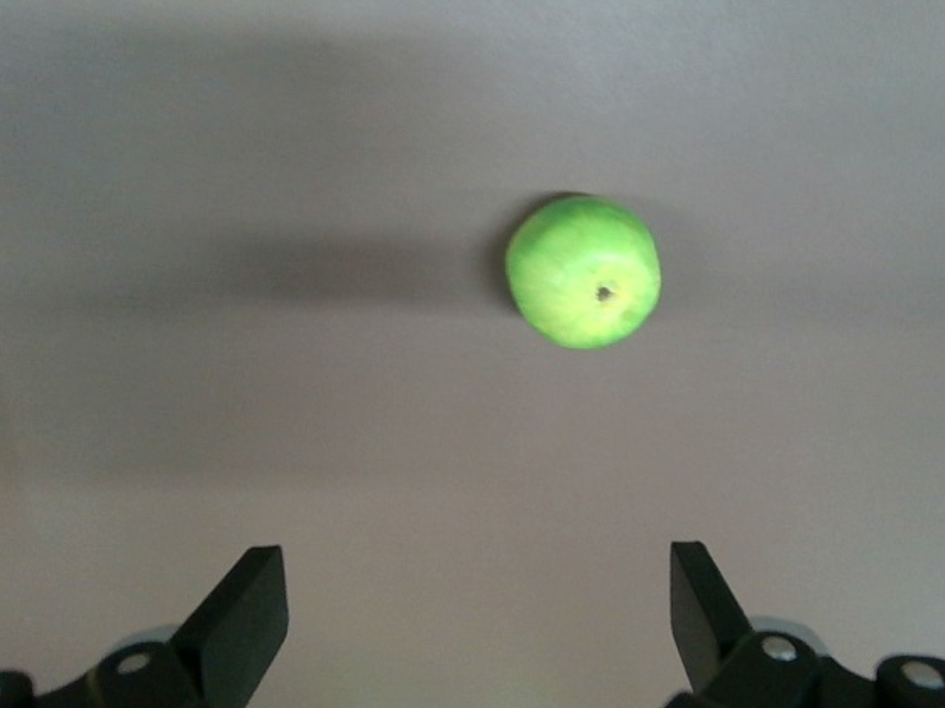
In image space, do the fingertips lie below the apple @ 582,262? Yes.
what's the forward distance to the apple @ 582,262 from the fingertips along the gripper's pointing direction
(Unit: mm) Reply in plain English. 159 mm more.
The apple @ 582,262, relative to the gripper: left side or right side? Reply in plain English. Looks like right.
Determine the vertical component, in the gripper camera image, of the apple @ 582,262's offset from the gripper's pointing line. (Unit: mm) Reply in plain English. The apple @ 582,262 is 68 mm up.
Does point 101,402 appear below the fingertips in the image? No.
